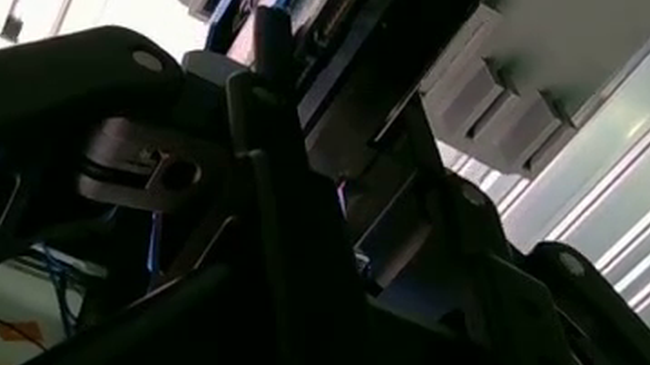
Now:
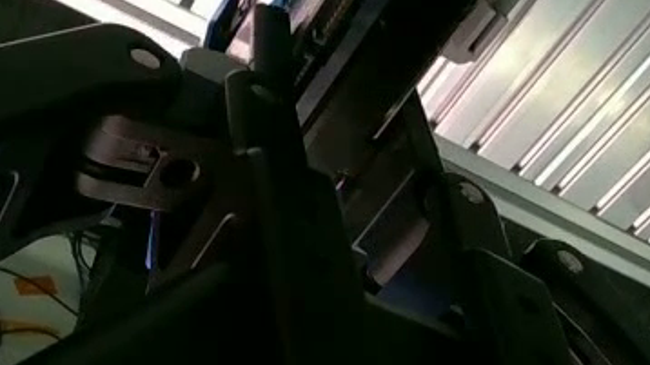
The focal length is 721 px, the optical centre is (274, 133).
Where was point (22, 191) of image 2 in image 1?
on the gripper
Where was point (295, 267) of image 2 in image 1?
on the gripper
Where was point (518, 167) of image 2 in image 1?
hidden
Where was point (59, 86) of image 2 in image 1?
on the gripper
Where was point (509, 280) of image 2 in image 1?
on the gripper
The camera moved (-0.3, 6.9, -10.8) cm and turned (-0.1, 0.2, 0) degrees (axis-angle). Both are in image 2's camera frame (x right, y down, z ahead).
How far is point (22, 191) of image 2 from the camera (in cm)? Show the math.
Match in image 1: it moves with the camera, so can't triangulate
Depth ≈ 9.9 cm
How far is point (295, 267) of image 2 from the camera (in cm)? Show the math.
Match in image 1: it moves with the camera, so can't triangulate
Depth ≈ 8.3 cm
